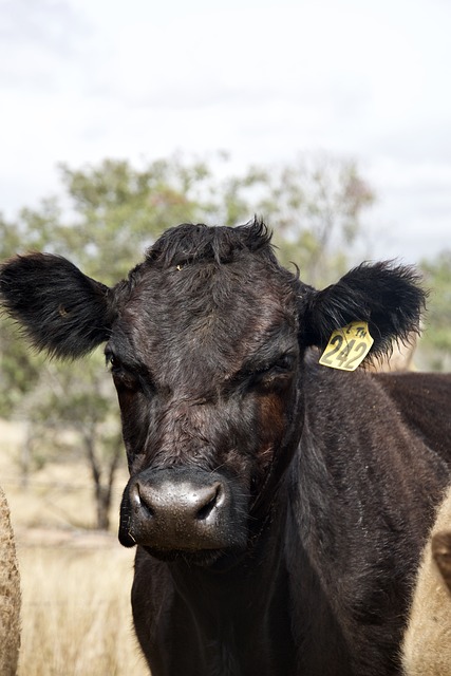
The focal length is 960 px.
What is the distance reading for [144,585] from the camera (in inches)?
199

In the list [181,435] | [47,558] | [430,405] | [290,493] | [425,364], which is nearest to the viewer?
[181,435]

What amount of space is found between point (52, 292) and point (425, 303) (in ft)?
5.89

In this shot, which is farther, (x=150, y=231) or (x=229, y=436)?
(x=150, y=231)

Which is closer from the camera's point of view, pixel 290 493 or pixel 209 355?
pixel 209 355

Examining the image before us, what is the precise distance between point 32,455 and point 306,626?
14185 mm

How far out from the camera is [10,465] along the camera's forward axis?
1992cm

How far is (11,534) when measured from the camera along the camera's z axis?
132 inches

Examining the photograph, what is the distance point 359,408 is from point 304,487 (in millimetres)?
693

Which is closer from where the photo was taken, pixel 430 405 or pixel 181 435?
pixel 181 435

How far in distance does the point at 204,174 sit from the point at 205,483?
1480 cm

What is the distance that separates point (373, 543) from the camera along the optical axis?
15.4ft

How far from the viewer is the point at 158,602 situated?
4840mm

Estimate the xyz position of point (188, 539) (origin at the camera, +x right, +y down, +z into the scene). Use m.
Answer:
(-0.14, 0.76, 3.64)

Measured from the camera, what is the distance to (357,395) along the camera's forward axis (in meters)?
5.36

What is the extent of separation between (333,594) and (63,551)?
8613 mm

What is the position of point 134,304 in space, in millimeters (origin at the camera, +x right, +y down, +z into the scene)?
(-408, -149, 4324)

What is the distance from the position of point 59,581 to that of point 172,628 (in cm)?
439

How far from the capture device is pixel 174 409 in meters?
3.90

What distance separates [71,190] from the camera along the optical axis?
67.2 ft

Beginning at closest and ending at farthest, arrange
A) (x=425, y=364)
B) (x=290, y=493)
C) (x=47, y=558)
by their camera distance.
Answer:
1. (x=290, y=493)
2. (x=47, y=558)
3. (x=425, y=364)

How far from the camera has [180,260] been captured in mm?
4430

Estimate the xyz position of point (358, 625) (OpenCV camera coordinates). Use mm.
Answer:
(621, 1344, 4500)
